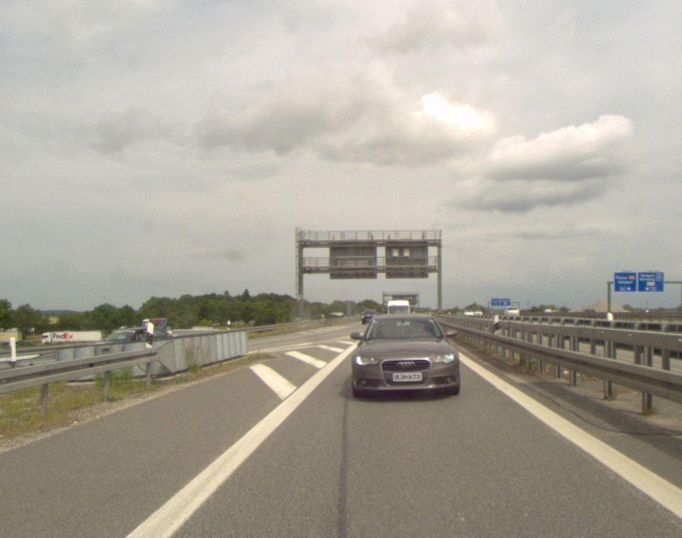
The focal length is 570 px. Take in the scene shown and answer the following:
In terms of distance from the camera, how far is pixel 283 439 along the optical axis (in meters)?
7.34

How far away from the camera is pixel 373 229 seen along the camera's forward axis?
6314 centimetres

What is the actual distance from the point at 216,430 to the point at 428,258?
5630cm

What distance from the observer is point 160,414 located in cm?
952

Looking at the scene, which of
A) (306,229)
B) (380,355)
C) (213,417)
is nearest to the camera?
(213,417)

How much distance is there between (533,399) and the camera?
10.0 metres

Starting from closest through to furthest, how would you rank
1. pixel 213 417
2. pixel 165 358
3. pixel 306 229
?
pixel 213 417 → pixel 165 358 → pixel 306 229

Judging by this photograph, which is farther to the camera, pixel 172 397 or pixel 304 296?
pixel 304 296

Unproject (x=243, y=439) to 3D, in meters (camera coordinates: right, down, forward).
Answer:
(-1.26, 2.23, 7.42)

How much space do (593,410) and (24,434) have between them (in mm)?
8544

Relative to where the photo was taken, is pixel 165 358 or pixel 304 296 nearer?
pixel 165 358

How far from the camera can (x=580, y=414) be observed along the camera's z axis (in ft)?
27.4

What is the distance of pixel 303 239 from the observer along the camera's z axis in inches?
2509

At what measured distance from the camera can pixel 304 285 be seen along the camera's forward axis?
63561mm

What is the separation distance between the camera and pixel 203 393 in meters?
11.9

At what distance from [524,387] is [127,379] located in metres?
8.97

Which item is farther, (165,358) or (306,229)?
(306,229)

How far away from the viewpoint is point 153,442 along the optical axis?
24.3 feet

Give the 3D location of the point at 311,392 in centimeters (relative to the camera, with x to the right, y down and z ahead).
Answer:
(-57, 250, 1137)

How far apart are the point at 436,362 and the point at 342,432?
3.71m

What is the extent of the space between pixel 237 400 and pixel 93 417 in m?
2.41

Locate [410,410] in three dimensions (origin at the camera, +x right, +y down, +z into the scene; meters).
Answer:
(1.21, 2.40, 9.44)

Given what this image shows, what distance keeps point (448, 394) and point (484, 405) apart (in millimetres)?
1476
